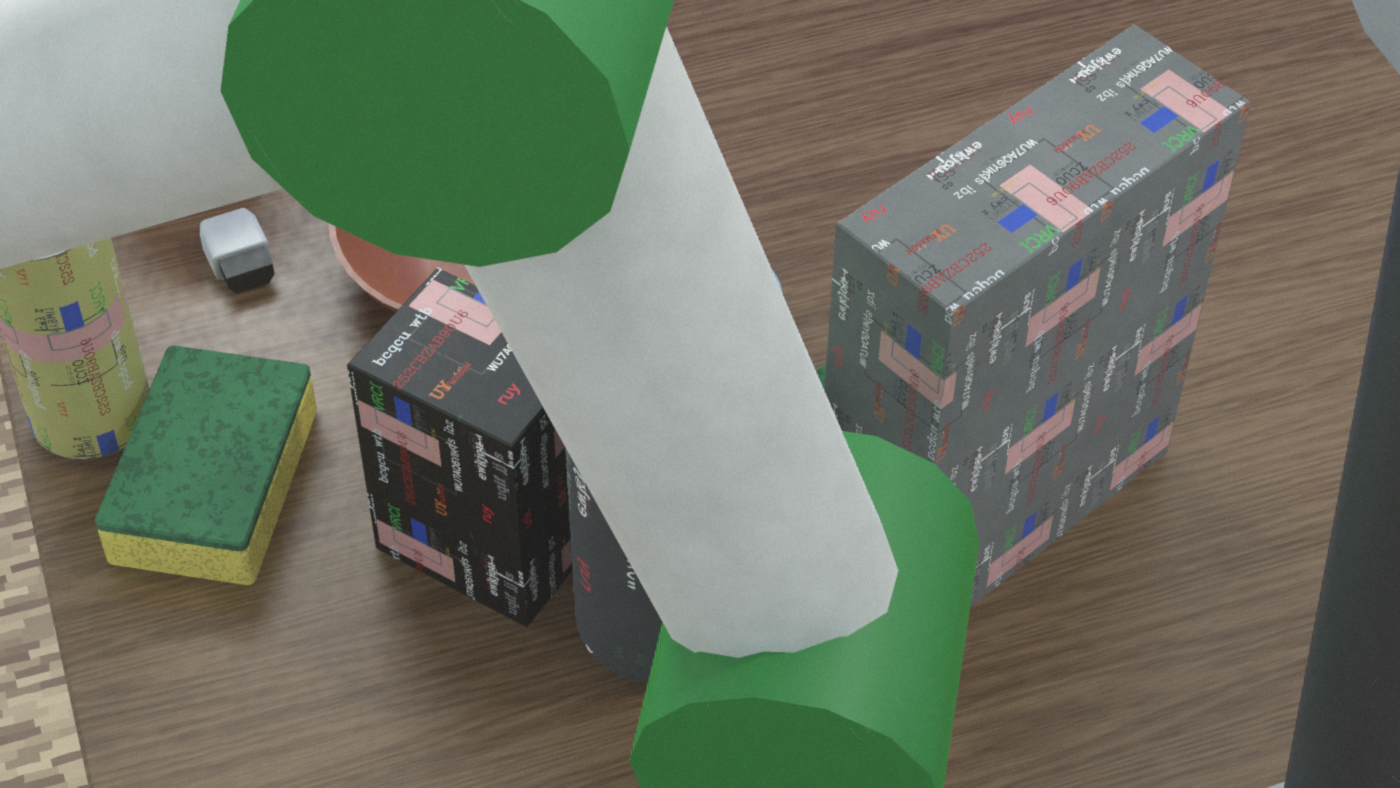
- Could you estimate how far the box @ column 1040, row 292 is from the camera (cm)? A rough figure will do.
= 89
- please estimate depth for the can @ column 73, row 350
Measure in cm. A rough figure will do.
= 102
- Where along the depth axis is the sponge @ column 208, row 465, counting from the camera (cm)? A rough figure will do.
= 103
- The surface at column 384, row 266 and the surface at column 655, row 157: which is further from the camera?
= surface at column 384, row 266
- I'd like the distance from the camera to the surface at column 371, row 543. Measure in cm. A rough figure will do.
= 105
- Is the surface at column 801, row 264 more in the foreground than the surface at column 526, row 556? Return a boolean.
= False
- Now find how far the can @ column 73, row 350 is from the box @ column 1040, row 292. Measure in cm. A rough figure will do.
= 40
